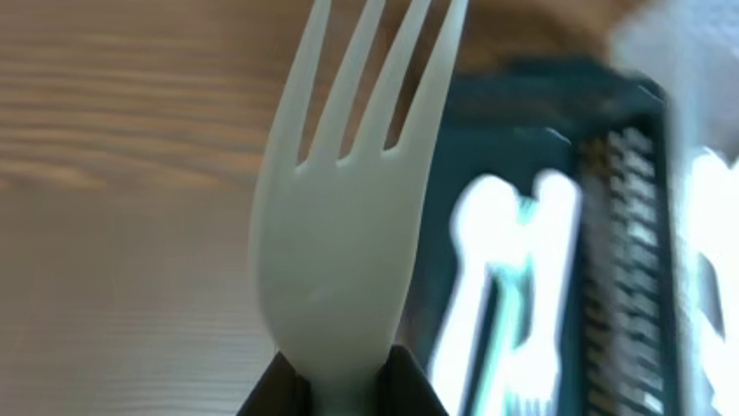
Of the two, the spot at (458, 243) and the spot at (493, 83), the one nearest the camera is the spot at (493, 83).
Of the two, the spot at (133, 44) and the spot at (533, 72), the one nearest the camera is the spot at (533, 72).
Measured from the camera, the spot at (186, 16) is 342mm away.
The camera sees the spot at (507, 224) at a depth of 358mm.
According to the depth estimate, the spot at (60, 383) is 329mm from the camera.
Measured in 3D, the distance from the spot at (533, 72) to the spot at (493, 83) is 21mm.
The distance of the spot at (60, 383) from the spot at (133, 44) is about 209mm.
